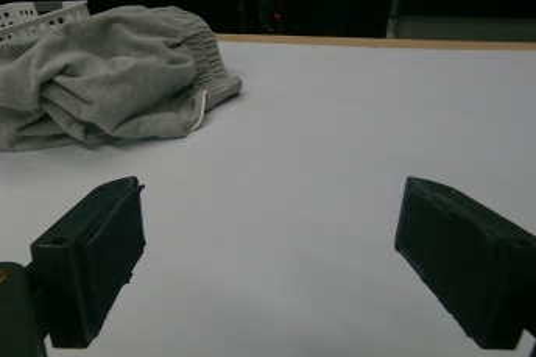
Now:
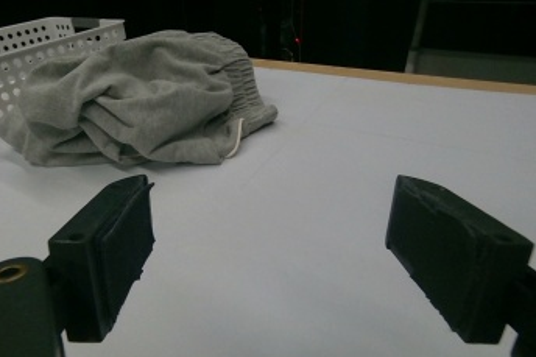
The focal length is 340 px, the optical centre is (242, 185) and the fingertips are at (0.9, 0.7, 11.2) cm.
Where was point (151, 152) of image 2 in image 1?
[115, 129]
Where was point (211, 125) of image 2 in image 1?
[175, 99]
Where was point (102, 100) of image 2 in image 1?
[59, 79]
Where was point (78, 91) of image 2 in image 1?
[35, 71]
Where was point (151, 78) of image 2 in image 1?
[111, 55]
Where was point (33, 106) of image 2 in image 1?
out of view
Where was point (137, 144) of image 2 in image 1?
[100, 121]
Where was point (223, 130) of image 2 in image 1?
[188, 103]
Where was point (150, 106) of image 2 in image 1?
[108, 82]
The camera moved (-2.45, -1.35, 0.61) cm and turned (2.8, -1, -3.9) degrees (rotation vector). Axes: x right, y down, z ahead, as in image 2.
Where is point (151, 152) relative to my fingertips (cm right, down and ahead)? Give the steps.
Match in image 1: (115, 129)
Lens distortion: small
With the camera's turn undone = (115, 129) rotated by (-2.8, 1, 3.9) degrees = (126, 138)
Disparity in x = 126 - 151 = -25 px
Pixels from centre = 126 - 242 = -116 px
Depth = (focal length × move right - pixels from centre × move ahead) / disparity = (340 × (-2.45) - (-116) × 0.61) / (-25) = (-833 - (-70.76)) / (-25) = -762.24 / (-25) = 30.5 cm
Right of the camera = (x - centre x) × depth / focal length = (151 - 242) × 30.5 / 340 = -8.2 cm
Down from the camera = (y - centre y) × depth / focal length = (152 - 185) × 30.5 / 340 = -3.0 cm
From the fingertips = (right, down, depth) - fingertips = (-8.2, -3.0, 30.5) - (0.9, 0.7, 11.2) = (-9.1, -3.7, 19.3) cm
Would the fingertips close on that exact spot? no
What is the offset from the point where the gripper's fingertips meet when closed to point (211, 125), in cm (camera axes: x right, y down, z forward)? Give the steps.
Match in image 1: (175, 99)
Lens distortion: small
With the camera's turn undone = (175, 99) rotated by (-2.8, 1, 3.9) degrees = (187, 113)
Disparity in x = 187 - 211 = -24 px
Pixels from centre = 187 - 242 = -55 px
Depth = (focal length × move right - pixels from centre × move ahead) / disparity = (340 × (-2.45) - (-55) × 0.61) / (-24) = (-833 - (-33.55)) / (-24) = -799.45 / (-24) = 33.3 cm
Right of the camera = (x - centre x) × depth / focal length = (211 - 242) × 33.3 / 340 = -3.0 cm
Down from the camera = (y - centre y) × depth / focal length = (125 - 185) × 33.3 / 340 = -5.9 cm
From the fingertips = (right, down, depth) - fingertips = (-3.0, -5.9, 33.3) - (0.9, 0.7, 11.2) = (-3.9, -6.6, 22.1) cm
Would the fingertips close on that exact spot? no
